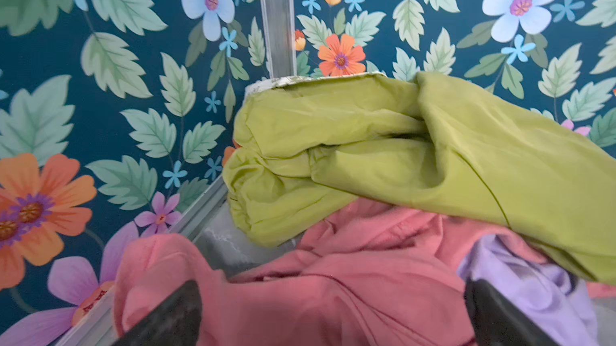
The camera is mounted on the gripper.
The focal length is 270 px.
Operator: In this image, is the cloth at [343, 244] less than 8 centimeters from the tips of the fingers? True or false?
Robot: False.
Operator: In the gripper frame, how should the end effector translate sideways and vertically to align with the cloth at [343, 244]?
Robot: Right: 0.6 centimeters / down: 6.4 centimeters.
